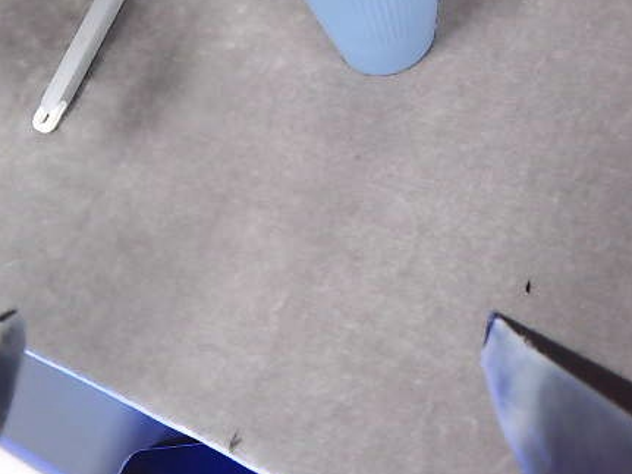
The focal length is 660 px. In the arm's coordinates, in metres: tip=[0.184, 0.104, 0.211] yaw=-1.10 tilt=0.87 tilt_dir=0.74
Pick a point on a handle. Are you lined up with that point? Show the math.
Handle: pixel (101, 15)
Spot straight below the gripper: (382, 442)
Error right in the picture ≈ -0.168 m
Error up in the picture ≈ 0.276 m
Picture right, in the arm's axes = (cos(yaw), sin(yaw)) = (cos(-1.10), sin(-1.10)) = (0.454, -0.891)
Picture up, in the arm's axes = (-sin(yaw), cos(yaw)) = (0.891, 0.454)
Move = error right * picture right + error up * picture up = -0.168 * (0.454, -0.891) + 0.276 * (0.891, 0.454) = (0.170, 0.275) m
New position = tip + move = (0.184, 0.104) + (0.170, 0.275) = (0.354, 0.379) m
Length of the move = sqrt(0.170^2 + 0.275^2) = 0.323 m
Lined up (within 0.02 m)? 0.323 >= 0.02, so no
